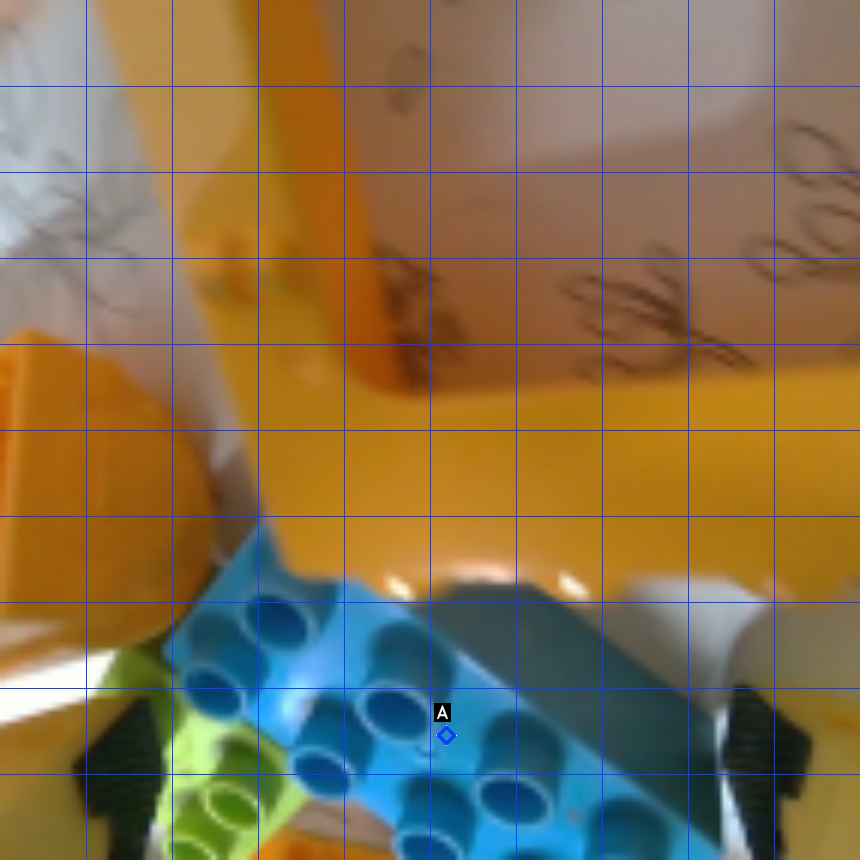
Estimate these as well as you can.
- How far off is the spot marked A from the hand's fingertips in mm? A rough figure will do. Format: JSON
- {"answer_mm": 5}
